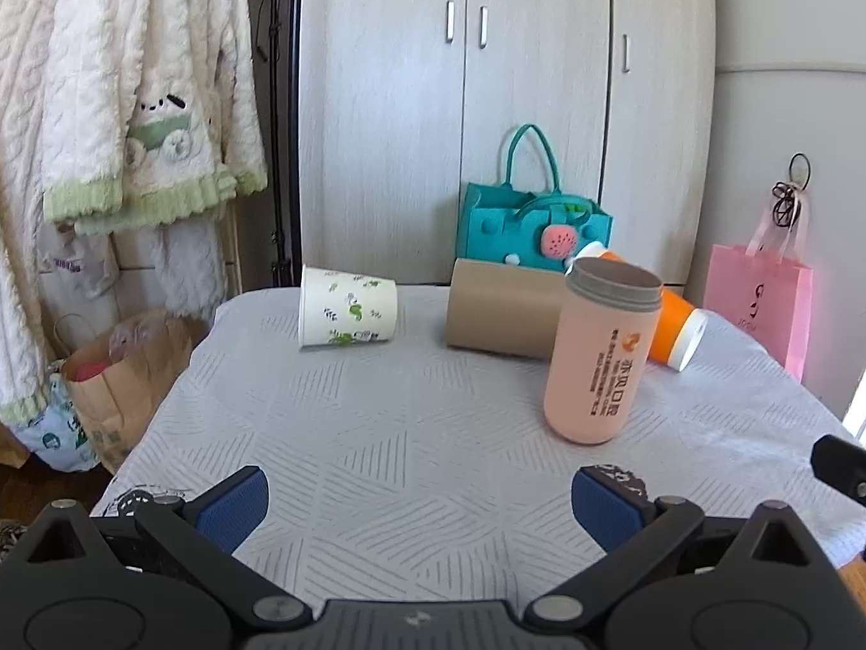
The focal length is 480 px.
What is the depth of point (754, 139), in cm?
85.6
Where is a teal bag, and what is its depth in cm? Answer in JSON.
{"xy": [502, 220], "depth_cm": 83.4}
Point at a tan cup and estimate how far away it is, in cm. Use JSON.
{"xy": [612, 301], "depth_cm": 24.7}
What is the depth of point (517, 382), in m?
0.371
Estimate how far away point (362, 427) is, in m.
0.310
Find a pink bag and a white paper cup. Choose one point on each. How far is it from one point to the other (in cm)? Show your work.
Pink bag: at (757, 287), depth ~ 84.3 cm
White paper cup: at (343, 306), depth ~ 38.0 cm
Offset in the image plane ~ 82.5 cm
Depth offset = 84.3 - 38.0 = 46.3 cm
Total distance = sqrt(offset in the image plane**2 + depth offset**2) = sqrt(82.5**2 + 46.3**2) = 94.6 cm
